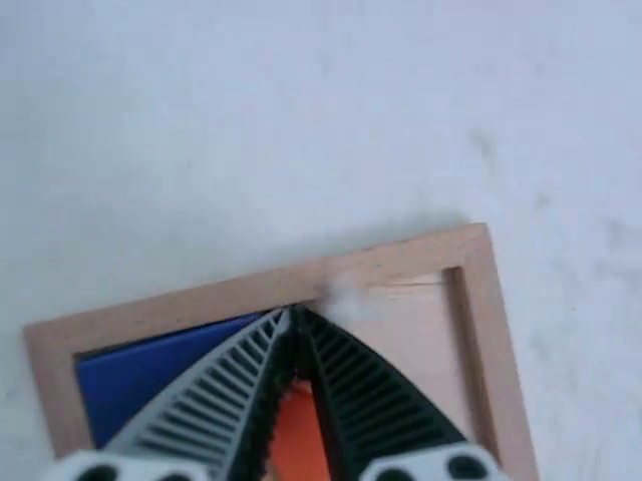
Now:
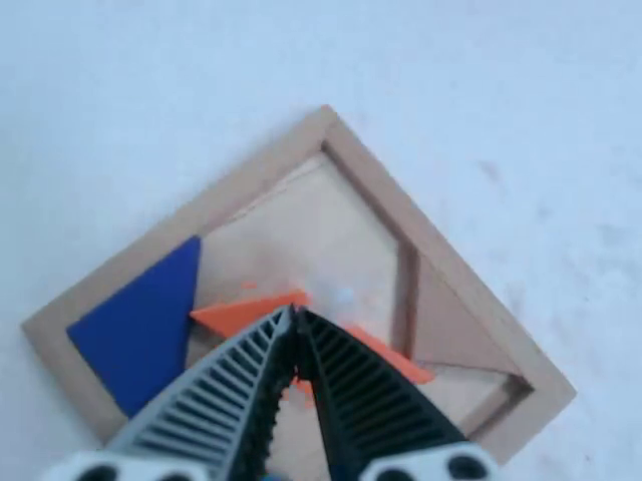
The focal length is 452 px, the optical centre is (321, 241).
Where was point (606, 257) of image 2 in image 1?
[614, 261]
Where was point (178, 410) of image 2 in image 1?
on the gripper
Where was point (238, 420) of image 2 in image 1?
on the gripper
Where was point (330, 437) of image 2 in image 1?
on the gripper
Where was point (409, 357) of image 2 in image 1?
hidden
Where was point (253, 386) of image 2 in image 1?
on the gripper
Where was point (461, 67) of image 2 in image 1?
out of view
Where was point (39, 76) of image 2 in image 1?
out of view
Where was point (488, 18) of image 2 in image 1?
out of view
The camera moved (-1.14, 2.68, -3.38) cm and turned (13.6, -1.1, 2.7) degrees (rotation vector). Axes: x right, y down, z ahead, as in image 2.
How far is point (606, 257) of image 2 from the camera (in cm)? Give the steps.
Match in image 1: (614, 261)
Lens distortion: small
With the camera's turn undone = (614, 261) rotated by (-13.6, 1.1, -2.7) degrees = (641, 358)
Disparity in y = 358 − 257 = 101 px
Pixels from centre = 358 − 241 = 117 px
Depth = (focal length × move down − pixels from centre × move ahead) ÷ disparity = (452 × 2.68 − 117 × (-3.38)) ÷ 101 = (1211.36 − (-395.46)) ÷ 101 = 1606.82 ÷ 101 = 15.9 cm
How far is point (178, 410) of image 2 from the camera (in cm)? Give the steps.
Match in image 1: it moves with the camera, so can't triangulate
Estimated depth ≈ 8.9 cm
